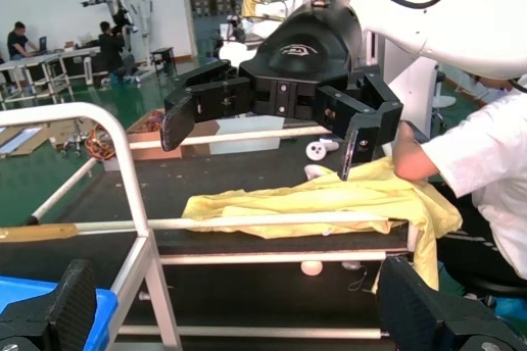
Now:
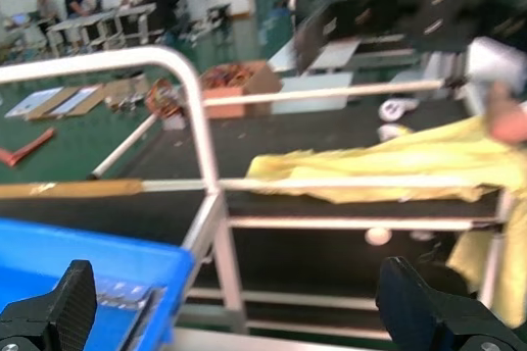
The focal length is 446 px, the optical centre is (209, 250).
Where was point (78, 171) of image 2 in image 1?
[21, 211]
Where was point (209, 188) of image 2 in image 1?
[139, 231]
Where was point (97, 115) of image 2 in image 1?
[42, 154]
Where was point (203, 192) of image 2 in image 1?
[134, 234]
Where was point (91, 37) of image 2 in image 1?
[35, 77]
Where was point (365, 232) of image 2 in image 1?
[299, 264]
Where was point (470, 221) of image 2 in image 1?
[384, 252]
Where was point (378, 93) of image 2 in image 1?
[306, 134]
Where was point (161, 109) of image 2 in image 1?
[101, 152]
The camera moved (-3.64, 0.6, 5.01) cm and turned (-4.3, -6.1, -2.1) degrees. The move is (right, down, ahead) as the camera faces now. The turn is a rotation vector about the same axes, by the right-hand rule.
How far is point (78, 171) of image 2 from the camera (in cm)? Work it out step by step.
Same point in image 1: (21, 211)
Lens distortion: small
With the camera's turn undone = (21, 211) rotated by (4.3, 6.1, 2.1) degrees = (75, 173)
Shift in x = 75 - 78 = -3 px, too small to triangulate
Estimated depth ≈ 369.4 cm
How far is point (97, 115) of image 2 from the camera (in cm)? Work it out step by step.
Same point in image 1: (42, 154)
Lens distortion: small
With the camera's turn undone = (42, 154) rotated by (4.3, 6.1, 2.1) degrees = (96, 117)
Shift in y = 117 - 115 = 2 px, too small to triangulate
Estimated depth ≈ 472.3 cm
